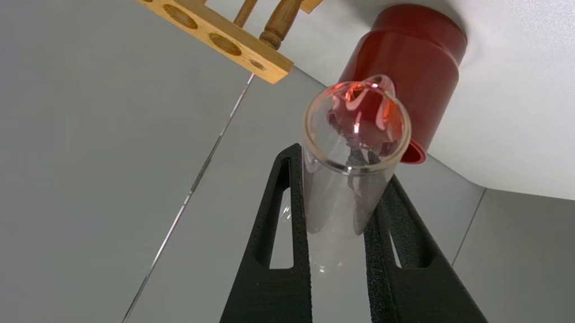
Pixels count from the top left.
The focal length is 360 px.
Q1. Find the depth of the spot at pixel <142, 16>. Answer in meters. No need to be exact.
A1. The depth is 0.40 meters.

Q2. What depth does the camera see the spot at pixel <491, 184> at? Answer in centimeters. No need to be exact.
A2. Somewhere near 53 centimeters.

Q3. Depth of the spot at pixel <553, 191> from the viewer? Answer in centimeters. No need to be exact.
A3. It's about 43 centimeters away.

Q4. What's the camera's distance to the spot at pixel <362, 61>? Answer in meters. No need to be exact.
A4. Looks like 0.26 meters.

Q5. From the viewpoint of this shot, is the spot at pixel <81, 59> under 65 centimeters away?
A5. Yes

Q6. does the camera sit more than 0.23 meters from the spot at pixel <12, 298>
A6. Yes

